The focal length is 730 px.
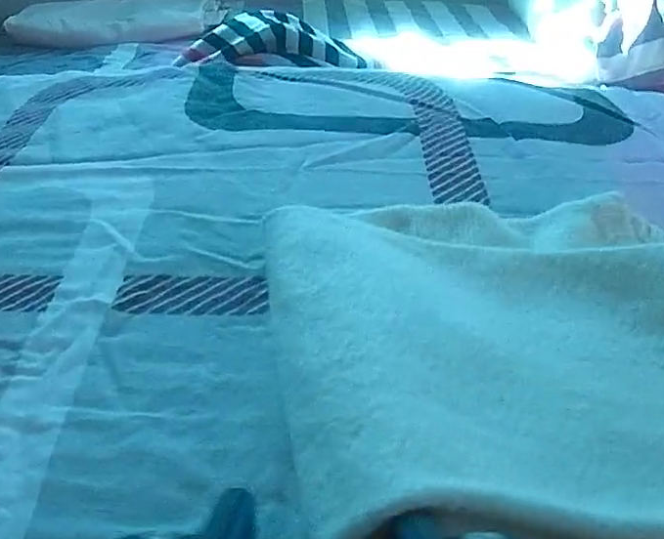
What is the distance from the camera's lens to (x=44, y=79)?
45.0 centimetres

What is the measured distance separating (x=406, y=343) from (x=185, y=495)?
6.9 centimetres

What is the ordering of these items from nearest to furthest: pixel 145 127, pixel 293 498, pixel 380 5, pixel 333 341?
pixel 293 498
pixel 333 341
pixel 145 127
pixel 380 5

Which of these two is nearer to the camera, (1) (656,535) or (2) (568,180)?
(1) (656,535)

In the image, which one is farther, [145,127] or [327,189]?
[145,127]

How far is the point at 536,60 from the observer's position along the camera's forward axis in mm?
1396

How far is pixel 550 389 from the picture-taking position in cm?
18.2

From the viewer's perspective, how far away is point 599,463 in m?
0.16

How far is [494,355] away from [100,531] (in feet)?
0.37

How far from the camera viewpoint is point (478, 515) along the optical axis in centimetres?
13.9

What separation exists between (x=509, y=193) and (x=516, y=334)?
13.2 centimetres

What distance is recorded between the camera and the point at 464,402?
173 mm

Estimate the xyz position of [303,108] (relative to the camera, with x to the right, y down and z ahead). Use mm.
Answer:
(-15, -89, 395)

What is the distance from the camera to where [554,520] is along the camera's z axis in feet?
0.46

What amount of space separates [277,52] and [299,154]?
1.888 feet

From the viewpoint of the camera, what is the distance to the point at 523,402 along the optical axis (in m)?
0.18

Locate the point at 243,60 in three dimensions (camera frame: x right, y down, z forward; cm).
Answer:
(-10.9, -26.1, 87.6)

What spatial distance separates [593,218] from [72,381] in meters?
0.20

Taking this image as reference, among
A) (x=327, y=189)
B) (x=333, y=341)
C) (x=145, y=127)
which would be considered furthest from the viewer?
(x=145, y=127)

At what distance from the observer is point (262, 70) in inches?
17.86

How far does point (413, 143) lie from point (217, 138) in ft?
0.32

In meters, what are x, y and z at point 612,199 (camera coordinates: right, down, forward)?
(0.116, -0.031, 0.287)

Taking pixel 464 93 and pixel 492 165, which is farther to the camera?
pixel 464 93
